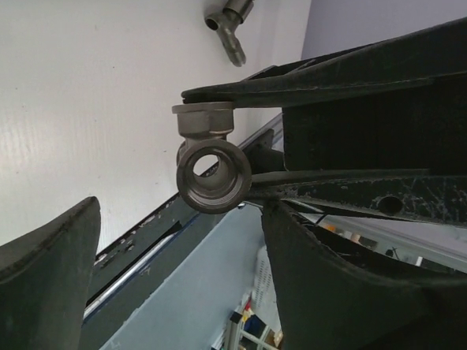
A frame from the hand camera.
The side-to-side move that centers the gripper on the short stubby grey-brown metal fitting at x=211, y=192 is 0.4 in to the right.
